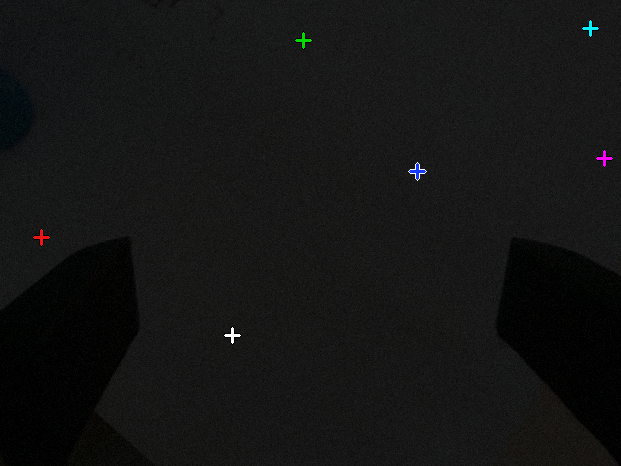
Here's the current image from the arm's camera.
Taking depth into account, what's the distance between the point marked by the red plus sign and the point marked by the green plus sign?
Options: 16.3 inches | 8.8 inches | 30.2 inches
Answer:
8.8 inches
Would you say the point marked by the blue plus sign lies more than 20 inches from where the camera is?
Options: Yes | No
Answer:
No
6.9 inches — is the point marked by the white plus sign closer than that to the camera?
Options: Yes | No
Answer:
No
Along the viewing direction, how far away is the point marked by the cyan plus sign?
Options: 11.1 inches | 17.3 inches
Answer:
11.1 inches
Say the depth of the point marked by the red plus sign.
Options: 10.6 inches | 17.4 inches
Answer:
10.6 inches
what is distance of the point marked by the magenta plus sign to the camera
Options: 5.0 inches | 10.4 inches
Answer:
10.4 inches
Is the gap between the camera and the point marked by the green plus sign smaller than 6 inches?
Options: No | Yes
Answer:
No
